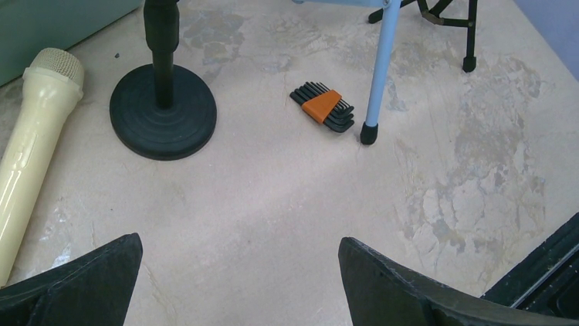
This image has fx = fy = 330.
After a horizontal flip of this photo, the gripper would be on which side of the tan microphone: right or left?
left
Which side of the gripper, from the camera's view, would an incorrect description put the tan microphone on, left or right?
right
Pulling the round-base mic holder at pixel (168, 133) to centre it in the picture: is the trailing edge its left or right side?
left
